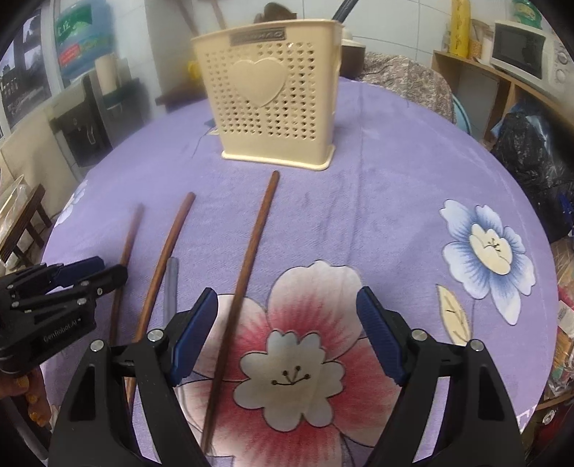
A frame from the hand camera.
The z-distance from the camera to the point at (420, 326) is 11.9 cm.
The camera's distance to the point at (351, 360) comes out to 11.2 cm.
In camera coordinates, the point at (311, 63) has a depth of 14.2 cm.
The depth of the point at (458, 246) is 15.5 cm.
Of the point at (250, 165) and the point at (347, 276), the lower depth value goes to the point at (347, 276).
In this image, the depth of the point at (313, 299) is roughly 14.0 cm.
